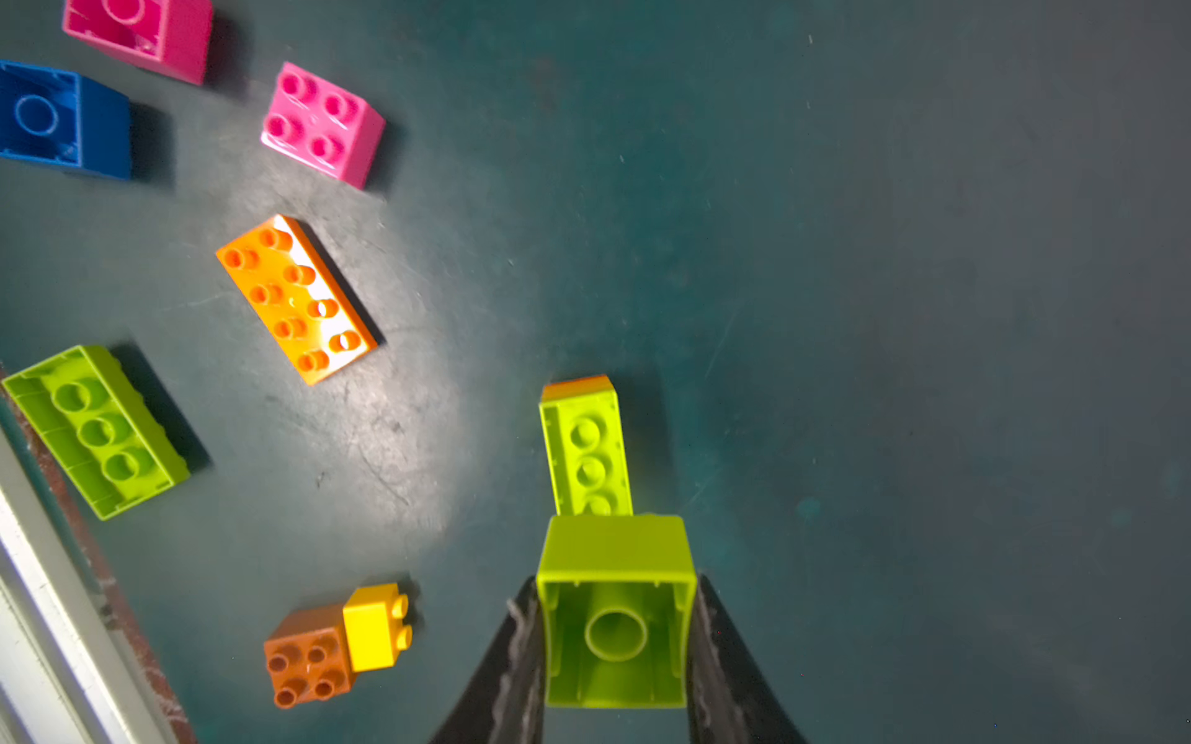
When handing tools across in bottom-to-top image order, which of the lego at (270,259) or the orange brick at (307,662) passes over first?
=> The orange brick
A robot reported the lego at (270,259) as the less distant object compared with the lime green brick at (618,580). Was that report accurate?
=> No
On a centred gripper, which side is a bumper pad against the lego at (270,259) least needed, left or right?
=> Right
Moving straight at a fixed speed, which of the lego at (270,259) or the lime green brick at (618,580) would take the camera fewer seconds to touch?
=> The lime green brick
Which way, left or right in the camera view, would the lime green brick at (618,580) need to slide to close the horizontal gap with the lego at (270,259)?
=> Left
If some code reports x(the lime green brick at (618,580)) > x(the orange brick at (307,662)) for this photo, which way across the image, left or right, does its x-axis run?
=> Right
